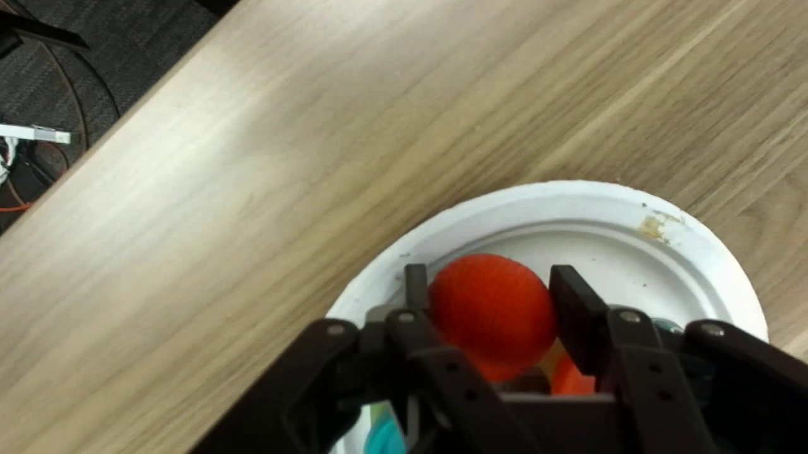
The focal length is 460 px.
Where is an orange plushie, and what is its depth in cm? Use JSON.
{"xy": [492, 315], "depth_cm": 14.7}
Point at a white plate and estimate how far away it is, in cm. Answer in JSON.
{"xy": [568, 202], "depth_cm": 17.9}
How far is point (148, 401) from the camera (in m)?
0.205
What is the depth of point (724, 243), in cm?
21.5
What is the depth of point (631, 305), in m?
0.215
